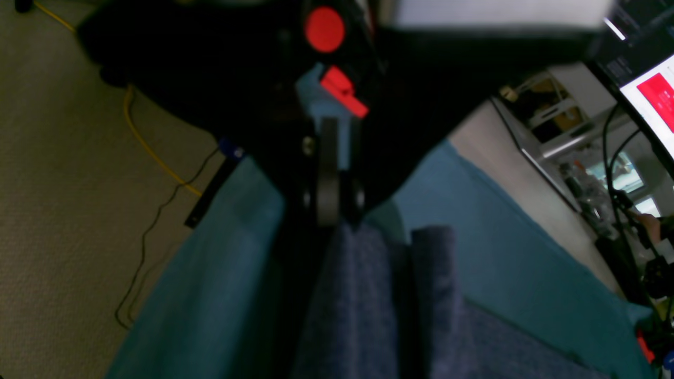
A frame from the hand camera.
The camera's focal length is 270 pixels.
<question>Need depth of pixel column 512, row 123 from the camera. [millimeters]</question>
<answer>~766 mm</answer>
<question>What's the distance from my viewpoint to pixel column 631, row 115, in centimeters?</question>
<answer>~58.5 cm</answer>
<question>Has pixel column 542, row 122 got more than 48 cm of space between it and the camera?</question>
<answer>yes</answer>
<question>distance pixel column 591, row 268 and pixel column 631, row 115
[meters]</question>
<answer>~0.375 m</answer>
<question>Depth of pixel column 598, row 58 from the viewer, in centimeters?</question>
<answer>~61.3 cm</answer>
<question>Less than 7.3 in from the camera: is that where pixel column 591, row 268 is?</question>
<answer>no</answer>
